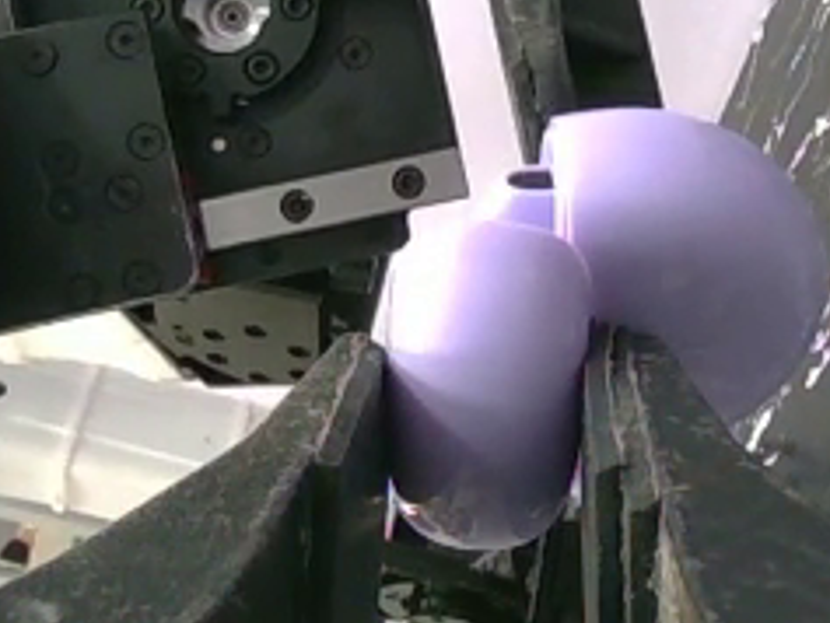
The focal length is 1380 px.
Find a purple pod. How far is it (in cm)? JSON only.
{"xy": [492, 299], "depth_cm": 13.0}
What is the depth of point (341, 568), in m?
0.101
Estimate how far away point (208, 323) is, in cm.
36.2
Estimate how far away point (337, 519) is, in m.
0.099
